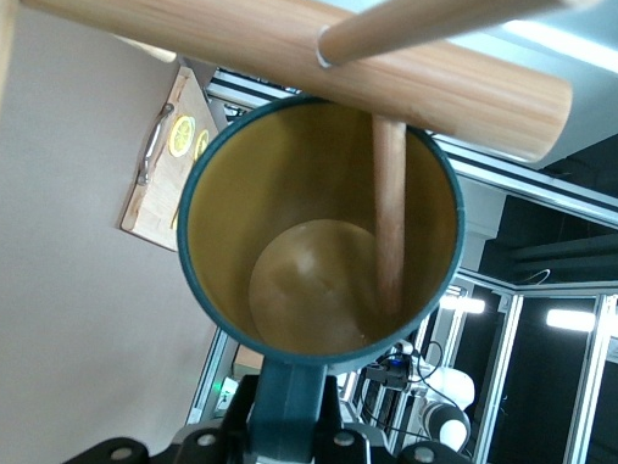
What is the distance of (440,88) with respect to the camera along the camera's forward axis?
12.2cm

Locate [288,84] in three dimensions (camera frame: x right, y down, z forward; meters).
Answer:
(-0.006, -0.041, 0.131)

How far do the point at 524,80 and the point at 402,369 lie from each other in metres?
1.178

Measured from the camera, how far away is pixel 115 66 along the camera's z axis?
0.479 metres

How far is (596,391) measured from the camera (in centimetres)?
129.5

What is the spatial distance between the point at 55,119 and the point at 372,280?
35.6 centimetres

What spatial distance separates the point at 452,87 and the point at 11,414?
551 millimetres

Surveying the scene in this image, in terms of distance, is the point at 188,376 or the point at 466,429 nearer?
the point at 466,429

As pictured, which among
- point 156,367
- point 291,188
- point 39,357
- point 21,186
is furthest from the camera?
point 156,367

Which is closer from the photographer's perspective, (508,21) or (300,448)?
(508,21)

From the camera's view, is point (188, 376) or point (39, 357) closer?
point (39, 357)

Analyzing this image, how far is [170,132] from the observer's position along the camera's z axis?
650 mm

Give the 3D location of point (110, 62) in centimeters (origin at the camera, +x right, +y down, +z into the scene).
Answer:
(-19.7, -16.8, 46.6)

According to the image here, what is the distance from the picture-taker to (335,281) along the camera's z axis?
0.567ft

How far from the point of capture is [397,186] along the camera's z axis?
13.7 cm

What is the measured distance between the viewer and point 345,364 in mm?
122

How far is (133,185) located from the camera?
24.28 inches

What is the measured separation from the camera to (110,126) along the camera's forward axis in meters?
0.509

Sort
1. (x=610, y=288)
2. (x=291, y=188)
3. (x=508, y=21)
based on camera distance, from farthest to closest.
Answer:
(x=610, y=288), (x=291, y=188), (x=508, y=21)

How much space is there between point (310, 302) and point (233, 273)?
0.100ft

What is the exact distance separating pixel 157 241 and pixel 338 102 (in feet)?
2.180

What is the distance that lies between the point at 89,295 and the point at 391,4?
595mm

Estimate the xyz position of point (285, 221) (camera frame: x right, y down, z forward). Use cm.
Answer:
(-0.8, -0.4, 17.5)
